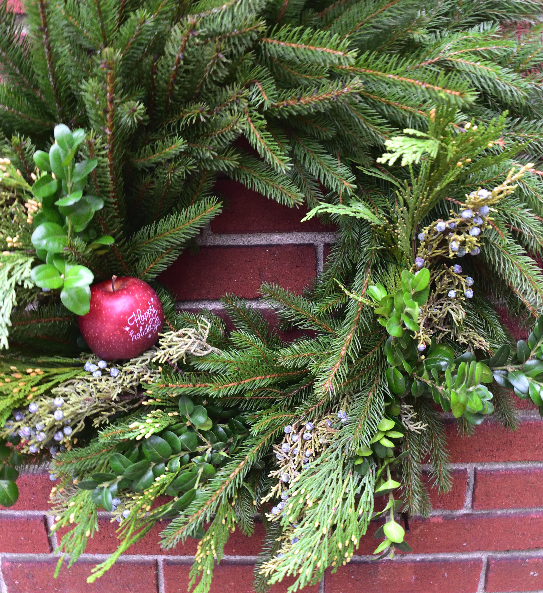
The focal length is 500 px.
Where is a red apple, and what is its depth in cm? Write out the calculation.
Location: (121, 318)
Edge pixels: (95, 354), (148, 284)
Apparent size = sqrt((148 - 95)^2 + (354 - 284)^2) = 88 px
Actual size: about 7.6 cm
Depth = focal length * actual size / apparent size = 500 * 7.6 / 88 = 43.2 cm
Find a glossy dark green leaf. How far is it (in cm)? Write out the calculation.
Location: (57, 161)
Edge pixels: (53, 144), (60, 179)
Apparent size = sqrt((60 - 53)^2 + (179 - 144)^2) = 36 px
Actual size: about 2.8 cm
Depth = focal length * actual size / apparent size = 500 * 2.8 / 36 = 38.9 cm
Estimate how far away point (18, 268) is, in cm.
38.4
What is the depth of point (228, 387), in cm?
46.4
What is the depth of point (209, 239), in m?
0.559
